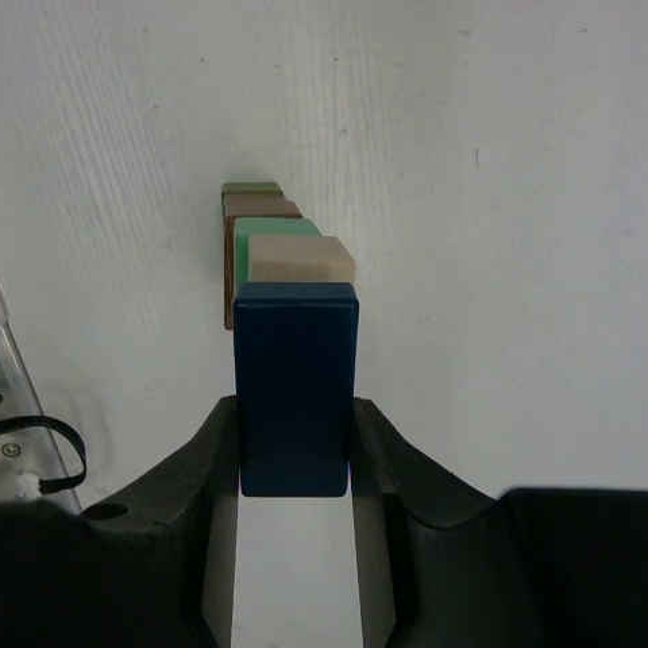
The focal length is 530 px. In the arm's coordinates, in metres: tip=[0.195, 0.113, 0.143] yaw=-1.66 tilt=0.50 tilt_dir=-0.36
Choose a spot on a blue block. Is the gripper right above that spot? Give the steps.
Blue block: at (293, 331)
Going straight down, the gripper lands at: (301, 396)
Offset right in the picture ≈ -0.003 m
Offset up in the picture ≈ 0.026 m
Picture right, in the arm's axes = (cos(yaw), sin(yaw)) = (cos(-1.66), sin(-1.66)) = (-0.089, -0.996)
Picture up, in the arm's axes = (-sin(yaw), cos(yaw)) = (0.996, -0.089)
Move = offset right × picture right + offset up × picture up = -0.003 × (-0.089, -0.996) + 0.026 × (0.996, -0.089) = (0.026, 0.001) m
New position = tip + move = (0.195, 0.113) + (0.026, 0.001) = (0.221, 0.114) m
Length of the move = √(0.026² + 0.001²) = 0.026 m
Lined up (within 0.02 m)? 0.026 ≥ 0.02, so no
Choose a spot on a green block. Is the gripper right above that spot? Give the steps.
Green block: at (246, 226)
Going straight down, the gripper lands at: (301, 396)
Offset right in the picture ≈ -0.011 m
Offset up in the picture ≈ 0.037 m
Picture right, in the arm's axes = (cos(yaw), sin(yaw)) = (cos(-1.66), sin(-1.66)) = (-0.089, -0.996)
Picture up, in the arm's axes = (-sin(yaw), cos(yaw)) = (0.996, -0.089)
Move = offset right × picture right + offset up × picture up = -0.011 × (-0.089, -0.996) + 0.037 × (0.996, -0.089) = (0.038, 0.008) m
New position = tip + move = (0.195, 0.113) + (0.038, 0.008) = (0.233, 0.121) m
Length of the move = √(0.038² + 0.008²) = 0.039 m
Lined up (within 0.02 m)? 0.039 ≥ 0.02, so no
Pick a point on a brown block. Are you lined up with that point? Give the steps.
Brown block: at (282, 257)
Going straight down, the gripper lands at: (301, 396)
Offset right in the picture ≈ -0.002 m
Offset up in the picture ≈ 0.035 m
Picture right, in the arm's axes = (cos(yaw), sin(yaw)) = (cos(-1.66), sin(-1.66)) = (-0.089, -0.996)
Picture up, in the arm's axes = (-sin(yaw), cos(yaw)) = (0.996, -0.089)
Move = offset right × picture right + offset up × picture up = -0.002 × (-0.089, -0.996) + 0.035 × (0.996, -0.089) = (0.035, -0.001) m
New position = tip + move = (0.195, 0.113) + (0.035, -0.001) = (0.230, 0.112) m
Length of the move = √(0.035² + (-0.001)²) = 0.035 m
Lined up (within 0.02 m)? 0.035 ≥ 0.02, so no
